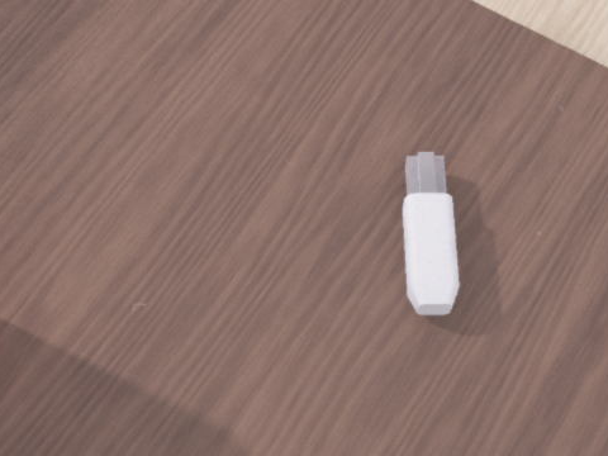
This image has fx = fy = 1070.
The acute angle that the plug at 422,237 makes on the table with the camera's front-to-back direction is 0°.
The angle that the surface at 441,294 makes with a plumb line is 70°.
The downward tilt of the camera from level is 63°.
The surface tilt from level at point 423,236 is 1°.
